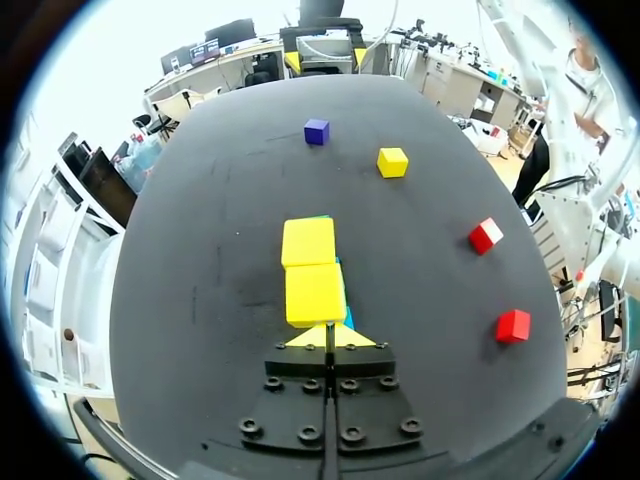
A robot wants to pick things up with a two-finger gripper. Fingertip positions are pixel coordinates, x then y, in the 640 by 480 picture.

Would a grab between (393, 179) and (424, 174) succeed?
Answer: No

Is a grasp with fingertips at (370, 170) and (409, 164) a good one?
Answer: Yes

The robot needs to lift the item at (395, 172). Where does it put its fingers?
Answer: [[373, 168], [407, 167]]

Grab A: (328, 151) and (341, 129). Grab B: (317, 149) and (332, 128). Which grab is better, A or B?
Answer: B

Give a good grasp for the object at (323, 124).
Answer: [[301, 134], [333, 139]]

